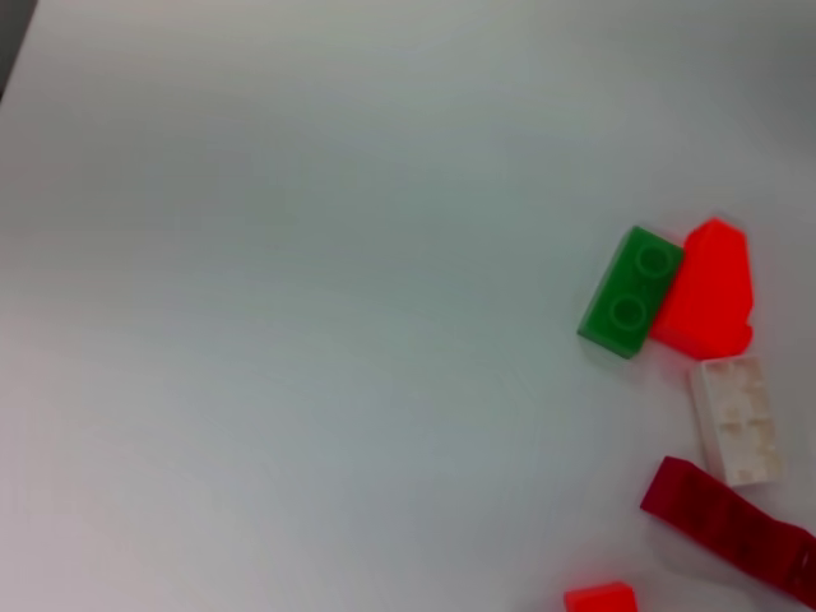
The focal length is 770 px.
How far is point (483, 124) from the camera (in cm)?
22.0
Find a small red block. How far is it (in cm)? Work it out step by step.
Position in the image: (701, 321)
Opposite edges: (693, 356), (741, 231)
Apparent size = sqrt((741 - 693)^2 + (356 - 231)^2) = 134 px
Real size: about 3.4 cm
Distance from the camera = focal length * real size / apparent size = 770 * 3.4 / 134 = 19.5 cm
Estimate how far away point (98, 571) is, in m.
0.193
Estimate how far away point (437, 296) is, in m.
0.210
